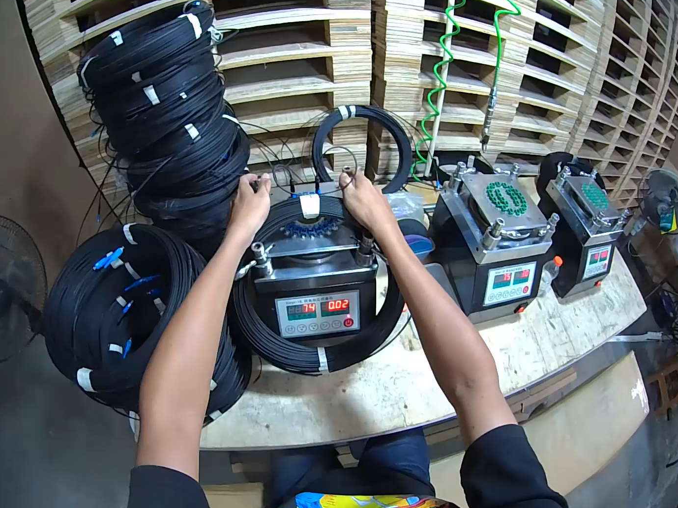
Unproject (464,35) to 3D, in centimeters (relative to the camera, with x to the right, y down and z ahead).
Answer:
(53.5, -85.9, 89.5)

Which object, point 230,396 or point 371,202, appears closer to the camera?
point 371,202

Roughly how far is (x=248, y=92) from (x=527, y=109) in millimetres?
1205

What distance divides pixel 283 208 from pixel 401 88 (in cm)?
65.4

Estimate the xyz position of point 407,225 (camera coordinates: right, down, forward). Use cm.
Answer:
(17.7, -7.2, 75.8)

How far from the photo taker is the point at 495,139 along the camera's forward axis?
3.447ft

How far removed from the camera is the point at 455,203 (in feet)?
2.120

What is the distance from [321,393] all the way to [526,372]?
1.708 feet

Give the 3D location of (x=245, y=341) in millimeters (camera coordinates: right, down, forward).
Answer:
(-169, 163, 524)

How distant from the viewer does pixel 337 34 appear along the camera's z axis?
693mm

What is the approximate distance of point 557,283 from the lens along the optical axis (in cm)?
78.2

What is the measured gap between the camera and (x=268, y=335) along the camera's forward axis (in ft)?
1.676

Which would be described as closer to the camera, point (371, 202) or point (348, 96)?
point (371, 202)

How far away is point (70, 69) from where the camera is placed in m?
0.510

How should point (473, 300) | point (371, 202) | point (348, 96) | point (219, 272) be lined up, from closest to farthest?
point (219, 272)
point (371, 202)
point (473, 300)
point (348, 96)

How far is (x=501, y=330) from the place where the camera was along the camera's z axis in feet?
2.263

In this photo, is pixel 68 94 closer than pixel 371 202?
No

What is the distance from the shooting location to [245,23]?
0.595 meters

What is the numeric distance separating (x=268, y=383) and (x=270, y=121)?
0.772 m

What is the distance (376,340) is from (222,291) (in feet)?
0.957

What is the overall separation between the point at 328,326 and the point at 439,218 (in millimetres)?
419

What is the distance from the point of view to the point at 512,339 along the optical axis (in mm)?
674

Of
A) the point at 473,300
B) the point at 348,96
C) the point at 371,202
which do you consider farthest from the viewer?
the point at 348,96
